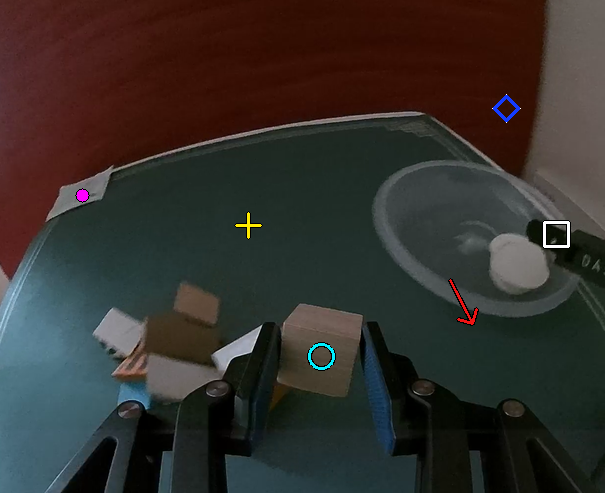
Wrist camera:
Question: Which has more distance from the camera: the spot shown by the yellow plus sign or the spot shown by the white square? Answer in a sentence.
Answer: The spot shown by the yellow plus sign is further away.

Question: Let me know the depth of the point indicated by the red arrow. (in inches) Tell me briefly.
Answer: Somewhere near 8.2 inches.

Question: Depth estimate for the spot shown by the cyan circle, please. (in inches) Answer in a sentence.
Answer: That's 4.2 inches.

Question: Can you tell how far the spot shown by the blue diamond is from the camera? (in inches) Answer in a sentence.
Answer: The camera is 22.7 inches from the spot shown by the blue diamond.

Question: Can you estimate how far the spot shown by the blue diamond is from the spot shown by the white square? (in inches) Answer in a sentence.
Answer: It comes to 25.5 inches.

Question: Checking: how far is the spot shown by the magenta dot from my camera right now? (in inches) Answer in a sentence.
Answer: The camera is 17.1 inches from the spot shown by the magenta dot.

